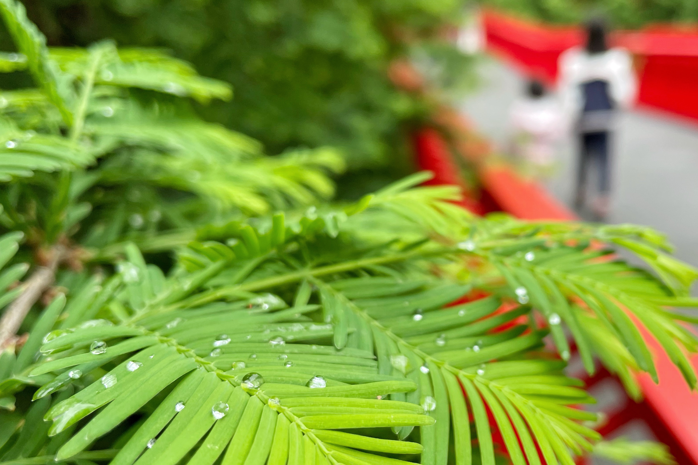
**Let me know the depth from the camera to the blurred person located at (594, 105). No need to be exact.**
about 436 cm

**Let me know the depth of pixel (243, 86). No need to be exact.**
about 350 cm

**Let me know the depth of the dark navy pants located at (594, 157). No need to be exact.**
about 444 cm

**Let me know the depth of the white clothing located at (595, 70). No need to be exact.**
about 434 cm

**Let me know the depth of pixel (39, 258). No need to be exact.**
about 173 cm

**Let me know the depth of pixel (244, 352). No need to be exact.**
about 137 cm

